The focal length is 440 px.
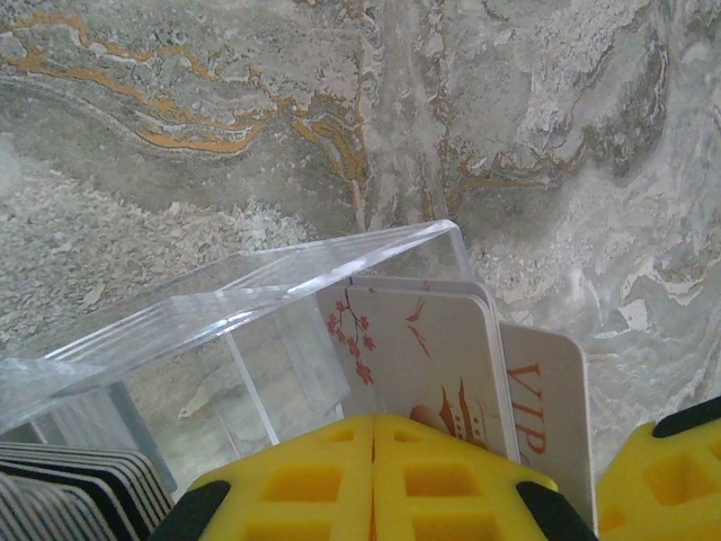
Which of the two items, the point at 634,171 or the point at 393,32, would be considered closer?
the point at 393,32

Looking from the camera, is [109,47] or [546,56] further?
[546,56]

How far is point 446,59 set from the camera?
173 mm

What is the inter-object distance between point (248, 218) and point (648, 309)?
262mm

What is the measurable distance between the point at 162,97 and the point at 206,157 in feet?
0.06

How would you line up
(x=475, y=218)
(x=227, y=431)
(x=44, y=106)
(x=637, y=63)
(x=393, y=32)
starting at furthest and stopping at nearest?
1. (x=637, y=63)
2. (x=475, y=218)
3. (x=393, y=32)
4. (x=227, y=431)
5. (x=44, y=106)

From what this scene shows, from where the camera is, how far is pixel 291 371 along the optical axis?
14.0 cm

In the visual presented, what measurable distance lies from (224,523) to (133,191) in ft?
0.30

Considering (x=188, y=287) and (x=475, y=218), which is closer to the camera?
(x=188, y=287)

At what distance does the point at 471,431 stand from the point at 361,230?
0.09 metres

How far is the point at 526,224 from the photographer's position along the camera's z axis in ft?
0.67

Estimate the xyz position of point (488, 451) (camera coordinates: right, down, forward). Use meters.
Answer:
(0.020, 0.030, 0.072)

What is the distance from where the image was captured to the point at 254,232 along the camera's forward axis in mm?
133

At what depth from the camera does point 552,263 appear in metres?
0.22

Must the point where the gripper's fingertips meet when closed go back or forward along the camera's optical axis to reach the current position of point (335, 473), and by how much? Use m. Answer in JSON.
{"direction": "back", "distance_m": 0.025}

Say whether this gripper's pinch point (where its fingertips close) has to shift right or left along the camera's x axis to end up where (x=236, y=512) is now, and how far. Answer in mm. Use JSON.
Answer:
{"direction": "left", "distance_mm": 18}

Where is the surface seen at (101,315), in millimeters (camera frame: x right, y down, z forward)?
(-67, 11, 111)

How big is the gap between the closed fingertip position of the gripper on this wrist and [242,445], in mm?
58

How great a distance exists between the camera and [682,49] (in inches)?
11.46

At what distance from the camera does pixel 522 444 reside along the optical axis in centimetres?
7.1

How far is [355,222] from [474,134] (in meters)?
0.07

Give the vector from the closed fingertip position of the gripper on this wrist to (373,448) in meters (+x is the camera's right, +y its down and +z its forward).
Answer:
(0.000, -0.006, -0.020)

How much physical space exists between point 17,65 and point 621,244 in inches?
10.92

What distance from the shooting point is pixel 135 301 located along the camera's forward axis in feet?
0.38

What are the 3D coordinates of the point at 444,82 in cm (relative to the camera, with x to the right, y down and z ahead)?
(3.1, -7.4, 17.3)

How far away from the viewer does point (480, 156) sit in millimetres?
186

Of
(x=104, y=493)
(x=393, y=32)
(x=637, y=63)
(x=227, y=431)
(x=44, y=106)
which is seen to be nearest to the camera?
(x=104, y=493)
